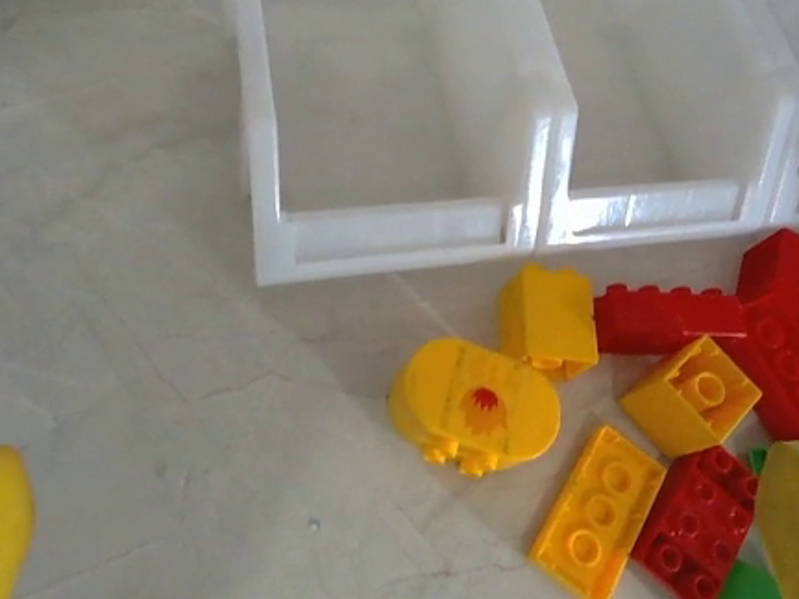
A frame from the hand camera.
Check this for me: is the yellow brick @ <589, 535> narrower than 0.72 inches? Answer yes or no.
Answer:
no
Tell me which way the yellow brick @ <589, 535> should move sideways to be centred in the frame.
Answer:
left
